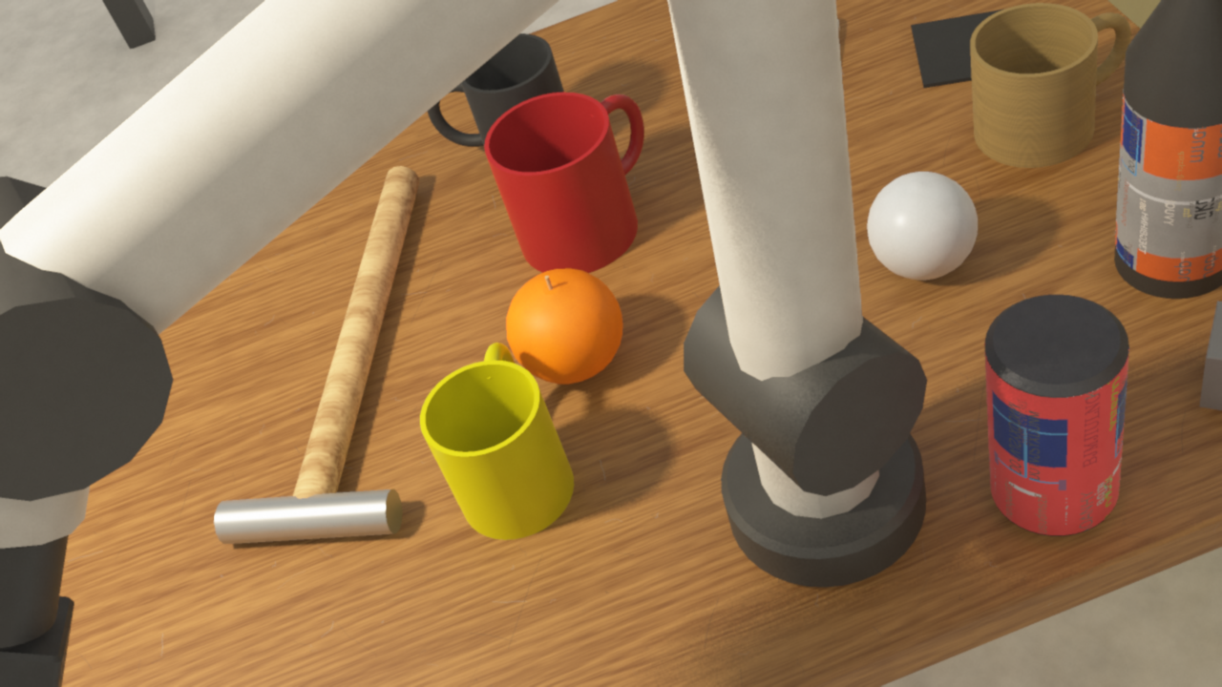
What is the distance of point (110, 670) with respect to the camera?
0.804 meters

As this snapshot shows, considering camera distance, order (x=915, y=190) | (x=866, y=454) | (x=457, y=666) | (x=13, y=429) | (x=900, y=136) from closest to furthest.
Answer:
1. (x=13, y=429)
2. (x=866, y=454)
3. (x=457, y=666)
4. (x=915, y=190)
5. (x=900, y=136)

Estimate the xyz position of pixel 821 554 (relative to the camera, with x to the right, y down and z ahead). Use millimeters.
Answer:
(109, 109, 711)

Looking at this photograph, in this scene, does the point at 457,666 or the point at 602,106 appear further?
the point at 602,106

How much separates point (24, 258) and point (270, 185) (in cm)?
8.7

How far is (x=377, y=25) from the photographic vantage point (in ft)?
1.482

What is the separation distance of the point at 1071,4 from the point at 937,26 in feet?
0.322

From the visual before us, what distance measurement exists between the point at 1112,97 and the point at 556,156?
1.263 ft

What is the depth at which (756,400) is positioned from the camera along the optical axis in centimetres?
65.7

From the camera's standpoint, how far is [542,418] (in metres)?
0.767

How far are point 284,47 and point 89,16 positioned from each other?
8.125 feet

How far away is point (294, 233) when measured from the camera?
1046 millimetres

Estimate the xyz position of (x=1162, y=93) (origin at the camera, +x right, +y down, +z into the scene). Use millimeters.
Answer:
(286, -130, 715)

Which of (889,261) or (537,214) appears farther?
(537,214)

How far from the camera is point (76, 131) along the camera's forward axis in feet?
7.929

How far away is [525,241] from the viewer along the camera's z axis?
93.9 cm

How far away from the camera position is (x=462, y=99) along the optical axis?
1116 mm
